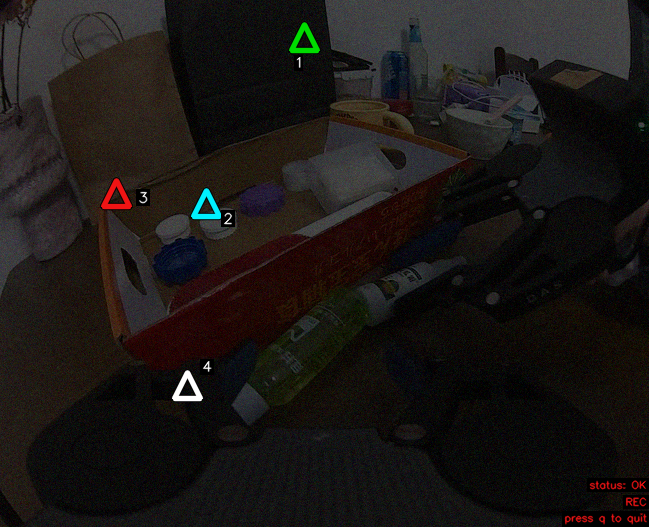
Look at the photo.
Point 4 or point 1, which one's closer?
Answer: point 4
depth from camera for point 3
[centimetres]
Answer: 39 centimeters
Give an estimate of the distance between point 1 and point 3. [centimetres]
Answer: 40 centimeters
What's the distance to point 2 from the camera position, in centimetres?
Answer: 35 centimeters
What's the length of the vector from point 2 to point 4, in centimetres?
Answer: 31 centimeters
